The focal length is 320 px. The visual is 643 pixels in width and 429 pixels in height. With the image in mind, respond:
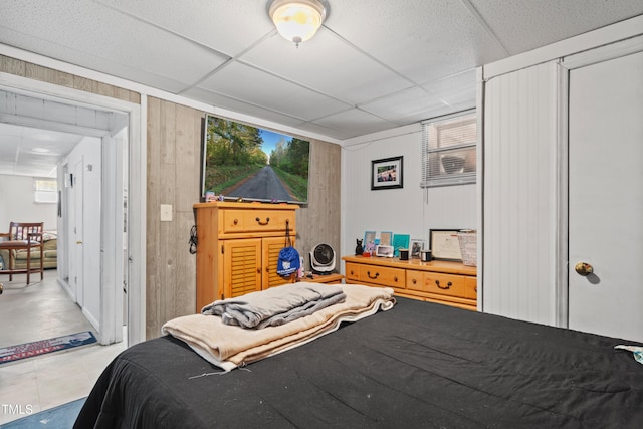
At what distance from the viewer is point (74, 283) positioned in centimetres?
481

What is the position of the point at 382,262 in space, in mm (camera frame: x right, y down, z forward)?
(657, 521, 3502)

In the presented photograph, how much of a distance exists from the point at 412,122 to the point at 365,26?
1.98 metres

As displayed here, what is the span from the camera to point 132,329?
8.62 ft

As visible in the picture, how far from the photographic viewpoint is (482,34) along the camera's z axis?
78.2 inches

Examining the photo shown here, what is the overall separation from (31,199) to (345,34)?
1142 centimetres

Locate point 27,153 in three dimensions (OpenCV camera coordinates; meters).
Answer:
(-5.44, -1.13, 5.99)

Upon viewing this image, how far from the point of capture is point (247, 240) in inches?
116

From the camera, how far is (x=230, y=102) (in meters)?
3.06

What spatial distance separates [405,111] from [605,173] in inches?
71.5

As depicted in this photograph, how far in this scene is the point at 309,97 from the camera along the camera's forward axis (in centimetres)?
297

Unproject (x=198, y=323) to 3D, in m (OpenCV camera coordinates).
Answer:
(-0.47, 0.42, 1.25)

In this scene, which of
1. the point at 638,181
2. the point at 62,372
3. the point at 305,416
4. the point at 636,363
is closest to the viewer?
the point at 305,416

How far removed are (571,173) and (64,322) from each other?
525 centimetres

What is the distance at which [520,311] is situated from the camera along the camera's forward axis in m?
2.23

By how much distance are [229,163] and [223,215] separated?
673mm

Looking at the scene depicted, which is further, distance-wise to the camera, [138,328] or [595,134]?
[138,328]

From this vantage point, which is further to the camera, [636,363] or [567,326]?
[567,326]

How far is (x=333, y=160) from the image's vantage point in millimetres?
4418

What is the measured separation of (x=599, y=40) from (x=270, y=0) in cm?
195

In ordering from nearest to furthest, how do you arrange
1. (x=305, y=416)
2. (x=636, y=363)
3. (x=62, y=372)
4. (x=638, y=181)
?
(x=305, y=416) < (x=636, y=363) < (x=638, y=181) < (x=62, y=372)

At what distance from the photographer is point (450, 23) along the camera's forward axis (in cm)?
186
